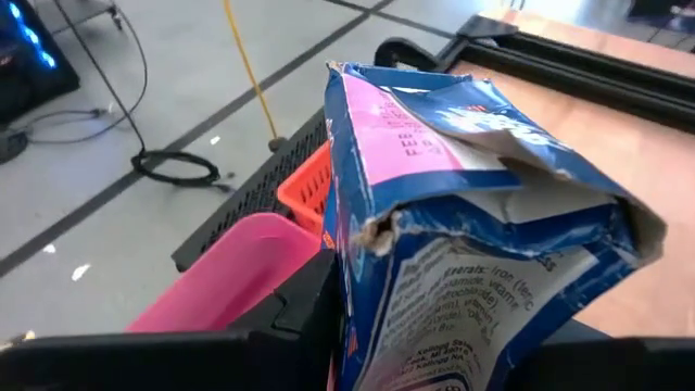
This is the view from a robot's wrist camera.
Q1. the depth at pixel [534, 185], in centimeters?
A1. 6.2cm or so.

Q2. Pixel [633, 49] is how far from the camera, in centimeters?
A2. I'd say 42.1cm.

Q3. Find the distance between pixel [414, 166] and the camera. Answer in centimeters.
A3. About 6.2cm.

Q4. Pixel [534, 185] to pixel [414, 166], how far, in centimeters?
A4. Close to 2.2cm.

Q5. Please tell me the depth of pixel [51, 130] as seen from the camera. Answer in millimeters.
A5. That's 1555mm.

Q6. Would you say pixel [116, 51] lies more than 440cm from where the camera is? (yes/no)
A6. no

